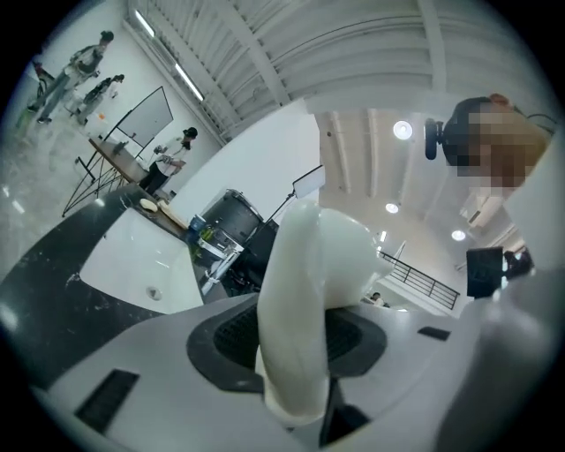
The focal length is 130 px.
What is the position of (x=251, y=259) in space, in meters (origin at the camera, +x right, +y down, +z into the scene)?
(-0.361, 0.332, 1.400)

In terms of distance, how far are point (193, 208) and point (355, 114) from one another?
231.96 inches

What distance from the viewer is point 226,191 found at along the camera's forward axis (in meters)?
1.59

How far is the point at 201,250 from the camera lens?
597 mm

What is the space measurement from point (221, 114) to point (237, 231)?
347.1 centimetres

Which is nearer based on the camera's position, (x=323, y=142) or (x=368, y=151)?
(x=368, y=151)

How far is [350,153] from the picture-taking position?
515.4cm

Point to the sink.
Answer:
(132,256)

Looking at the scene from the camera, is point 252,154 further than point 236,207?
No

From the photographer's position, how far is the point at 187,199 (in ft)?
3.33

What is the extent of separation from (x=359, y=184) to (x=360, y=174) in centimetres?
66.1

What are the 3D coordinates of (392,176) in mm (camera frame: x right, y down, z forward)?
(4636, -2260, 4581)

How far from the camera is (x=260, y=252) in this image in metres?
1.83

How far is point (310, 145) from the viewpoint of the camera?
2657mm

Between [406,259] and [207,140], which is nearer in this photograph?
[207,140]

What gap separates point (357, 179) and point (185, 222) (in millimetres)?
7342

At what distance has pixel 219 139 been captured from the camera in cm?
348.8

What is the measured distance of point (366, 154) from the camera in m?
4.71

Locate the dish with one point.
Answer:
[318, 256]
